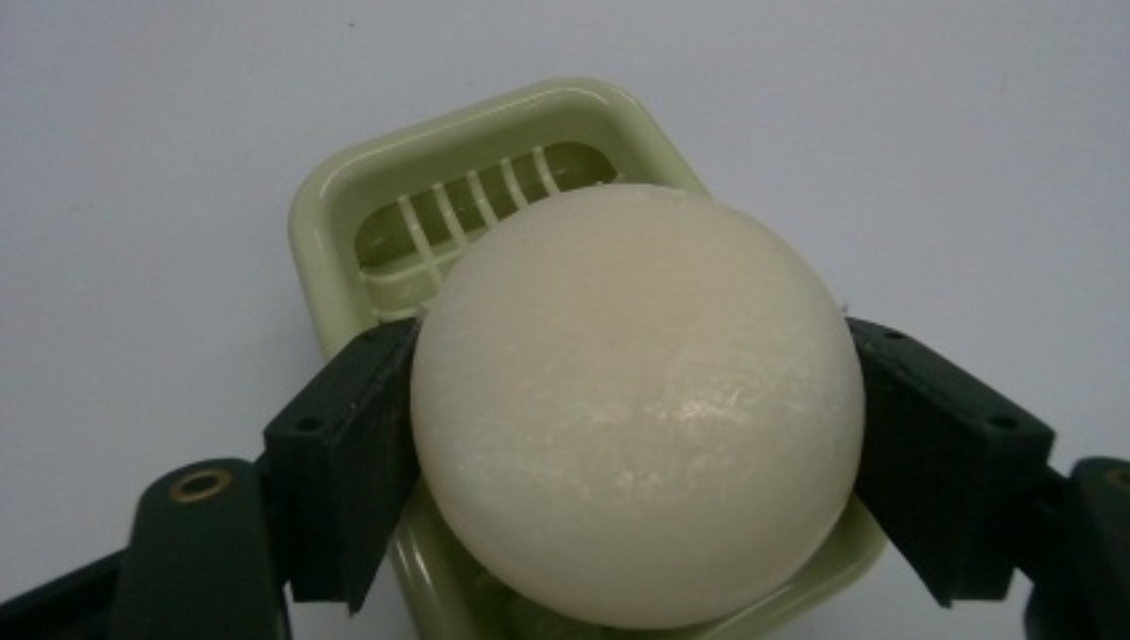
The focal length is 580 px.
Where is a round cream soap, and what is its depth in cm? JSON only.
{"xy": [638, 382], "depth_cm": 7.0}
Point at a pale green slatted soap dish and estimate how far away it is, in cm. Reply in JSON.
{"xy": [417, 190], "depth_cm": 13.8}
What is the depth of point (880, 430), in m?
0.081
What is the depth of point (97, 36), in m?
0.194
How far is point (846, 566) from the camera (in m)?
0.084
